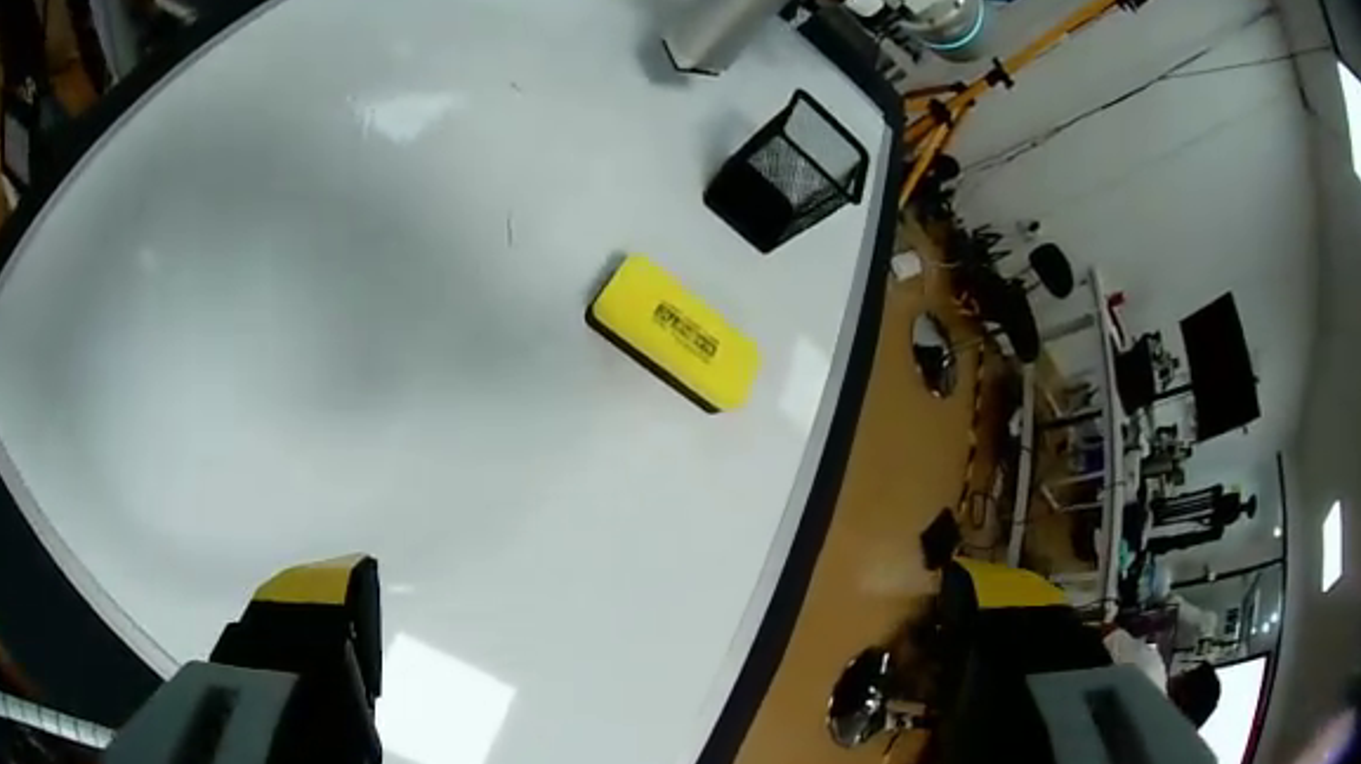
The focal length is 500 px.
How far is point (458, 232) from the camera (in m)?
0.275
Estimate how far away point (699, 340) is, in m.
0.302
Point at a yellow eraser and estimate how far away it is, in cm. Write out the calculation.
Location: (640, 312)
Edges: (607, 283), (748, 389)
Size in pixels = √((748 - 607)² + (389 - 283)²) = 176 px
Real size ≈ 11.0 cm
Depth = focal length · real size / size in pixels = 500 · 11.0 / 176 = 31.2 cm
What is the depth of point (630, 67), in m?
0.387
